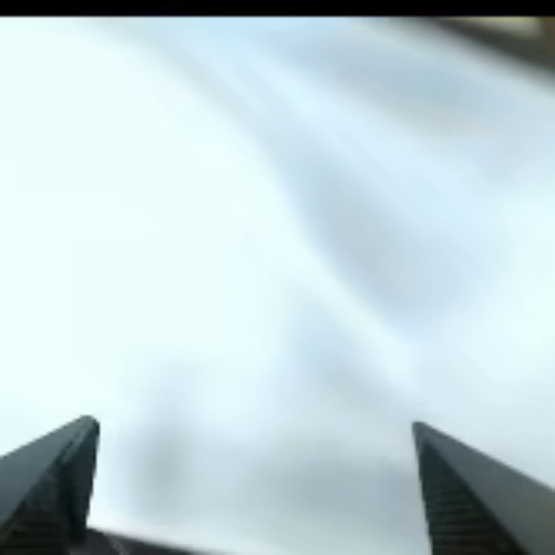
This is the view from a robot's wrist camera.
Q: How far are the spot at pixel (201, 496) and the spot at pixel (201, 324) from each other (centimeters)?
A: approx 9.0 centimeters
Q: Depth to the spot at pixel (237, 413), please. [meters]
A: 0.373 meters from the camera.
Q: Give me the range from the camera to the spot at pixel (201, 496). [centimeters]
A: Looks like 38.0 centimeters.
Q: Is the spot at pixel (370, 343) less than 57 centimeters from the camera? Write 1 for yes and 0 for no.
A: 1
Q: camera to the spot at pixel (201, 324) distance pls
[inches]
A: It's roughly 14.5 inches from the lens.
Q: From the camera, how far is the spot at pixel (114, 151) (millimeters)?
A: 358 millimeters from the camera.
